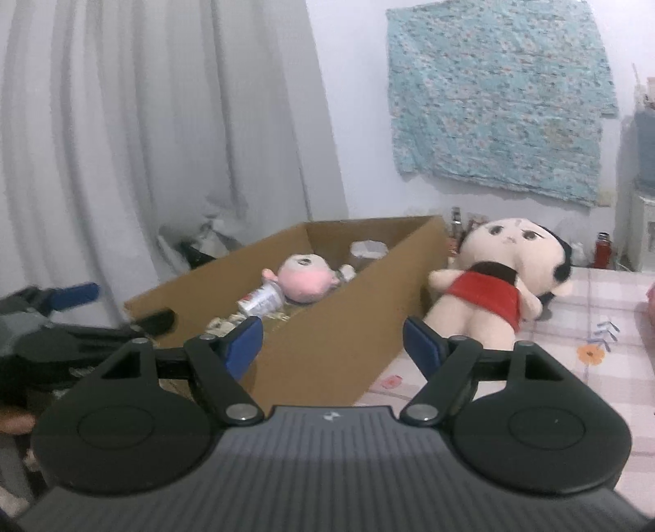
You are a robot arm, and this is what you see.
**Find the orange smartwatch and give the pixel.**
The camera can't see the orange smartwatch from here.

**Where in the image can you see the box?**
column 328, row 352

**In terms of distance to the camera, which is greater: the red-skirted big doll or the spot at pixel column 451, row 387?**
the red-skirted big doll

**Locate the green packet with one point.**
I don't see the green packet anywhere in the frame.

